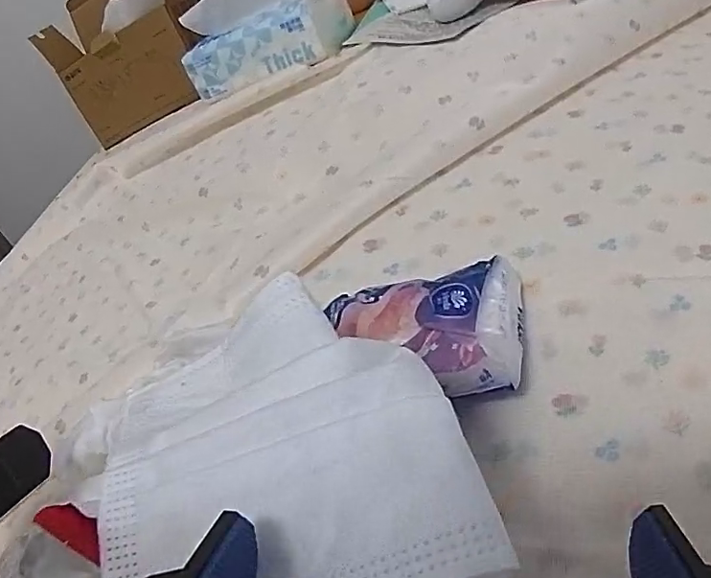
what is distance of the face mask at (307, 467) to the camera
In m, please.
0.122
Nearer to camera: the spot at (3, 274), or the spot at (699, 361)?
spot at (699, 361)
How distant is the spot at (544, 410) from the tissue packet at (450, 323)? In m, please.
0.039
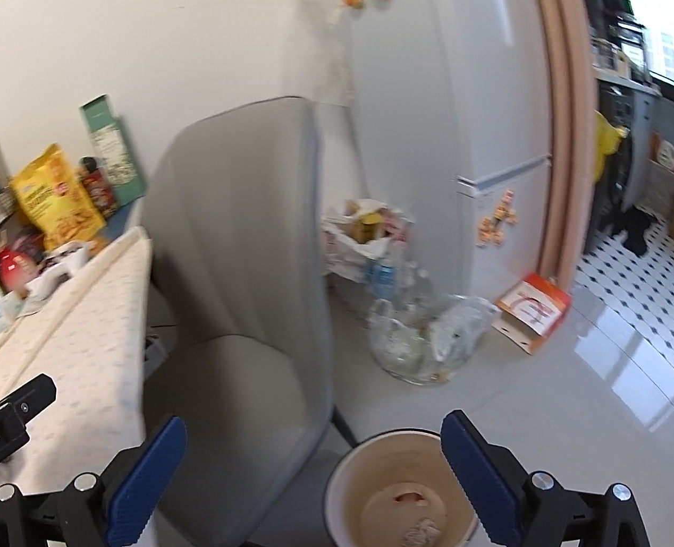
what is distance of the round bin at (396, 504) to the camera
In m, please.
0.542
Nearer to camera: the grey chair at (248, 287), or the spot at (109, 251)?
spot at (109, 251)
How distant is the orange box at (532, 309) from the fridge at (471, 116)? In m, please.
0.681
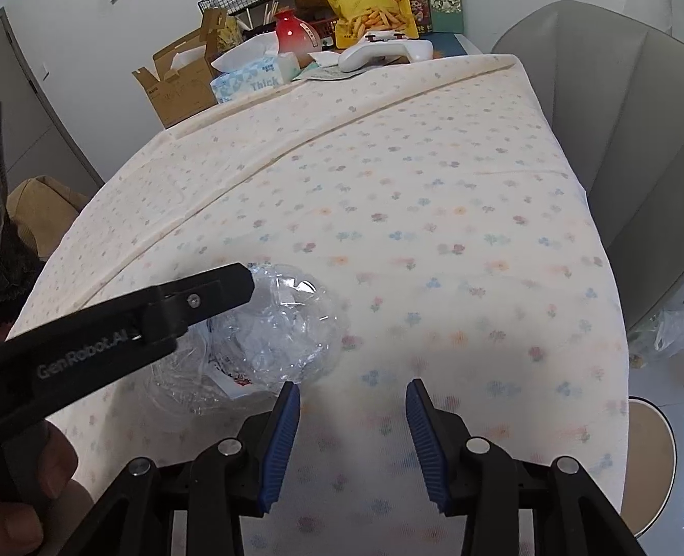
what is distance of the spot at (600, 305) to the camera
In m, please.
0.122
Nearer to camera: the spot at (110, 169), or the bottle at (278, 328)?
bottle at (278, 328)
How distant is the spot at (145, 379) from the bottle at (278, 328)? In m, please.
0.097
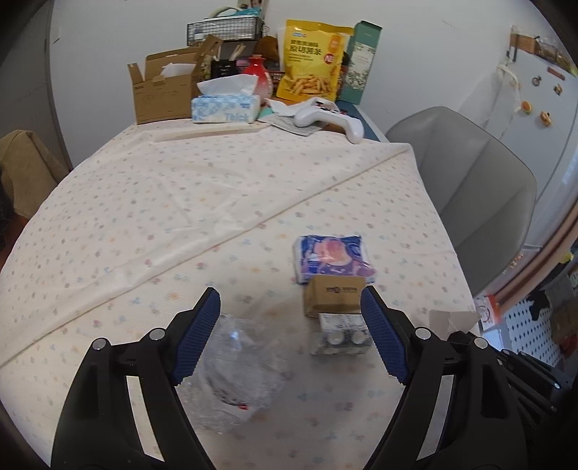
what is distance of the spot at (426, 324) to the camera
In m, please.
0.176
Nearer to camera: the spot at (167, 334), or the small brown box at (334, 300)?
spot at (167, 334)
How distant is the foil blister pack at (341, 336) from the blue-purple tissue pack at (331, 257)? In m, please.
0.074
